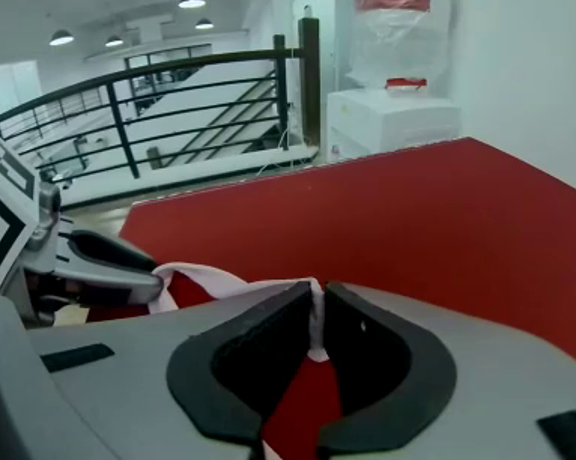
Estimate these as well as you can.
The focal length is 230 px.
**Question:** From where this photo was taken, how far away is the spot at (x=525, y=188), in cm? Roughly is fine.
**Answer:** 28 cm or so.

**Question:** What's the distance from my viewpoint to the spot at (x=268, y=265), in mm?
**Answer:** The camera is 246 mm from the spot at (x=268, y=265).

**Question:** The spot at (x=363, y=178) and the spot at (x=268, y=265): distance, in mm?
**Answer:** It comes to 217 mm.

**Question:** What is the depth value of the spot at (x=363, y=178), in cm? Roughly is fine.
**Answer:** Around 35 cm.

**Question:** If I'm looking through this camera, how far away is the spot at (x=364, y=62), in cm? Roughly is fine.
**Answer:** Looks like 43 cm.

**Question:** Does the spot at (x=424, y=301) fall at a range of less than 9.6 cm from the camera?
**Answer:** No

